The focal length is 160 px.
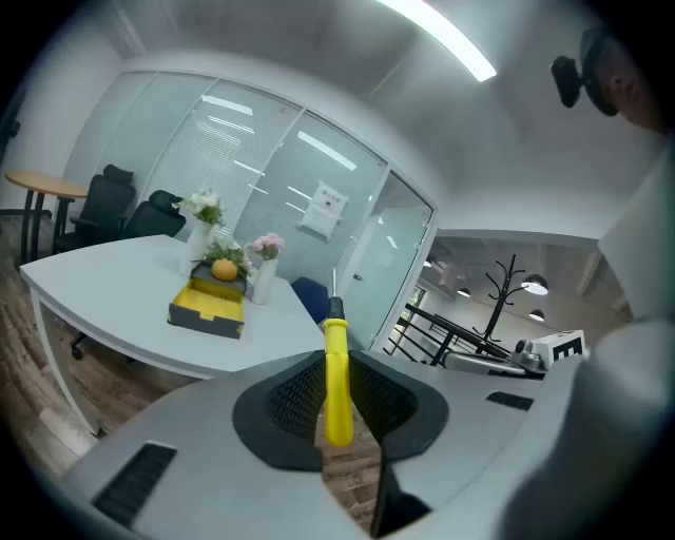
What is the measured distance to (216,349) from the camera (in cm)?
29.4

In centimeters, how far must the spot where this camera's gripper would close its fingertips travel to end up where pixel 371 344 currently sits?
222.7

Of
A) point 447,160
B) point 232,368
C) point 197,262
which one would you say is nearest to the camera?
point 232,368

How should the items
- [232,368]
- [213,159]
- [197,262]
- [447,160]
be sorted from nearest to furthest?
[232,368]
[197,262]
[213,159]
[447,160]

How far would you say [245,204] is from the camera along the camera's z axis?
1261mm

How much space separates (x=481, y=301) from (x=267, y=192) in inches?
192.15

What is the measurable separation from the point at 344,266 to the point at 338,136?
143.3cm

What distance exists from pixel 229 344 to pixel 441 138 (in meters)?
3.323

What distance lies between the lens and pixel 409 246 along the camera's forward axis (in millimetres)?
2108

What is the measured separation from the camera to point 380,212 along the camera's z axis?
226.9 centimetres

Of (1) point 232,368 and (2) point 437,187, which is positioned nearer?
(1) point 232,368

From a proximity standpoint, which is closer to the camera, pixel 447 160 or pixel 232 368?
pixel 232 368

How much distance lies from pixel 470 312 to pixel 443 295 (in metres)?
0.885

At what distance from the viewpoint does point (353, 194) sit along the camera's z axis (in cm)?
158.8

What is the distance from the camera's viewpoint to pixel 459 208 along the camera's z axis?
6.142 feet

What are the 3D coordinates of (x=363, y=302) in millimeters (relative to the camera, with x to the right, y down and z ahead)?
(405, 463, 2357)

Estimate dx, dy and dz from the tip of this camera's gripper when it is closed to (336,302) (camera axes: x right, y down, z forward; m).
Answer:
(-0.008, -0.027, 0.026)

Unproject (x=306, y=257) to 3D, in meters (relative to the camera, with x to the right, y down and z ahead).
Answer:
(-0.296, -0.135, 1.541)

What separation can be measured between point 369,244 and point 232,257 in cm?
212.0

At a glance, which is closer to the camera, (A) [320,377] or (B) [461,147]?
(A) [320,377]

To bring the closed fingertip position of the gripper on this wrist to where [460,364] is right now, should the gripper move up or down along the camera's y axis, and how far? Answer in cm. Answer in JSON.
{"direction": "down", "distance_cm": 6.2}

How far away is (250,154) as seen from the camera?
1.180 meters

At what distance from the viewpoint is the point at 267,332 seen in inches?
18.59

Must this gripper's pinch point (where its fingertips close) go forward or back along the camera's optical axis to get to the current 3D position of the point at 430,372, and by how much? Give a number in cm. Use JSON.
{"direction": "back", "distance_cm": 4.8}

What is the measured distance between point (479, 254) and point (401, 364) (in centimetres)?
430.8

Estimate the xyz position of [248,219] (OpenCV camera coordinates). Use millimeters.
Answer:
(-798, -470, 1298)

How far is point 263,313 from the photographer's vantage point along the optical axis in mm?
575
